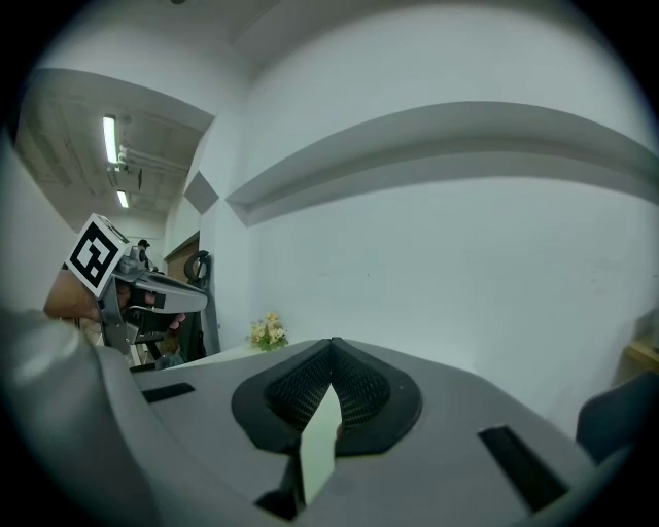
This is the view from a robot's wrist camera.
Query: Can you tell how far the point at x=200, y=294 is from the camera? Measure in cm.
Result: 17.3
Query: Estimate the distance from the camera to the point at x=460, y=230. Measure in cm.
Result: 36.1
Query: How far is the point at x=348, y=125 from me, looking through this camera? Measure in cm.
Result: 36.4
Query: the point at x=456, y=291 further from lens than the point at x=401, y=312
Return a boolean.
Result: false
Query: From where this photo was taken, how far away is the point at x=458, y=276? Measure in cm.
Result: 36.5
